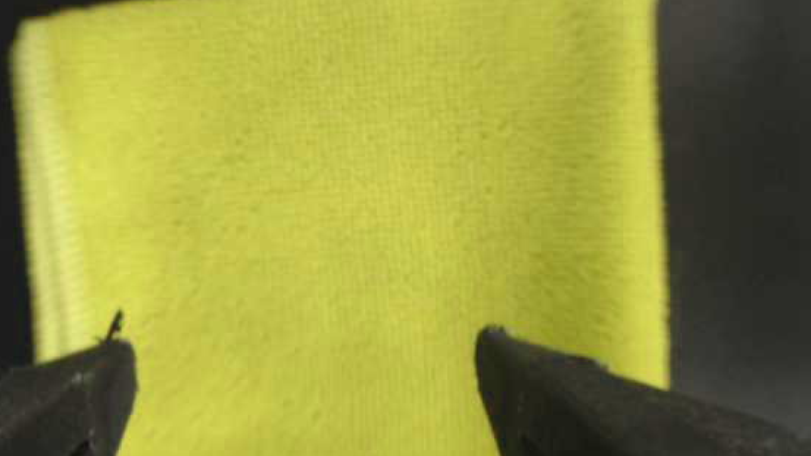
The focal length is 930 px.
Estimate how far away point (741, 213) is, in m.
0.24
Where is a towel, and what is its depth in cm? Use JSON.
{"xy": [357, 249], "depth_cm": 23.5}
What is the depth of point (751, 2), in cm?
23.2
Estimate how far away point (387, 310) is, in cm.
23.6
